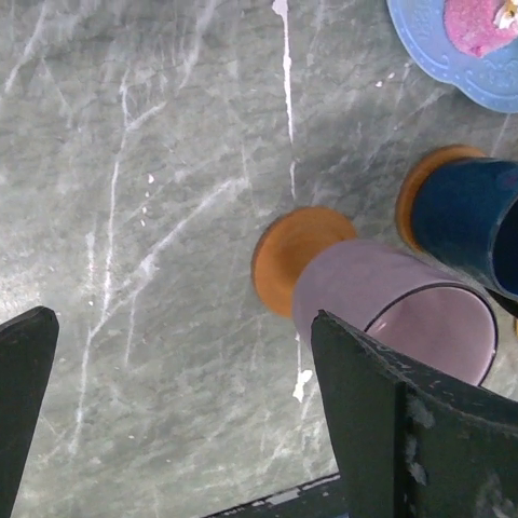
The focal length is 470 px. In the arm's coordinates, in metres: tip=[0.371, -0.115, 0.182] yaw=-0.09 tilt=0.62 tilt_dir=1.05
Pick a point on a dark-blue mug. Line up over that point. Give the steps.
Dark-blue mug: pixel (515, 247)
Spot straight below the gripper: (116, 206)
Gap right in the picture ≈ 0.283 m
Gap up in the picture ≈ -0.033 m
Picture right, in the arm's axes = (cos(yaw), sin(yaw)) = (cos(-0.09), sin(-0.09)) = (0.996, -0.090)
Picture up, in the arm's axes = (-sin(yaw), cos(yaw)) = (0.090, 0.996)
Move = gap right × picture right + gap up × picture up = 0.283 × (0.996, -0.090) + (-0.033) × (0.090, 0.996) = (0.279, -0.058) m
Goal = tip + move = (0.371, -0.115) + (0.279, -0.058) = (0.650, -0.173) m
Distance to move = √(0.279² + (-0.058)²) = 0.285 m
Lined up before the move (within 0.02 m)? 0.285 ≥ 0.02, so no
